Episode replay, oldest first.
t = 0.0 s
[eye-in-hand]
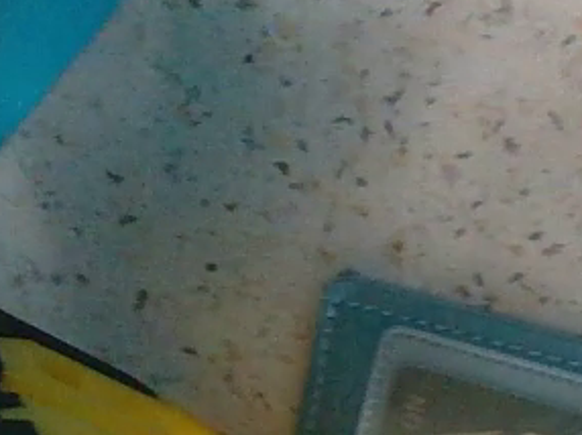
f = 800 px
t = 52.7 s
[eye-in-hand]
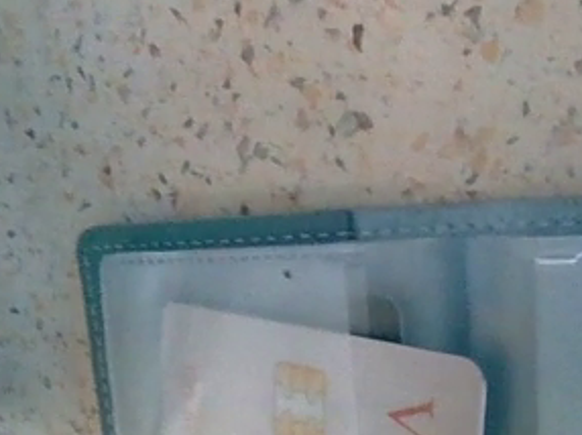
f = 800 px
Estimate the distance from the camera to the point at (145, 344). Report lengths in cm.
14.4
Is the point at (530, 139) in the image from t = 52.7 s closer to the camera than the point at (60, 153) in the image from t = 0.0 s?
yes
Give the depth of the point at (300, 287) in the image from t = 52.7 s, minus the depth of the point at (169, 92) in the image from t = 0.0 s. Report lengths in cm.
-2.1
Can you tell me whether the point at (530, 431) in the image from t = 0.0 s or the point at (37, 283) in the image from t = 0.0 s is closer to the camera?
point at (530, 431) in the image from t = 0.0 s
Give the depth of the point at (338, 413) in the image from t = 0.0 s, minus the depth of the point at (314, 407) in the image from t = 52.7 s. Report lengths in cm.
2.1
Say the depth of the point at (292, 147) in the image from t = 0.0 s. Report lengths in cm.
13.3
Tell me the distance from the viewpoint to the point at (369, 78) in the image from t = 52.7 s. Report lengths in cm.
11.5
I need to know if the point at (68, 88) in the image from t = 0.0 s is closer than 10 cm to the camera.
no
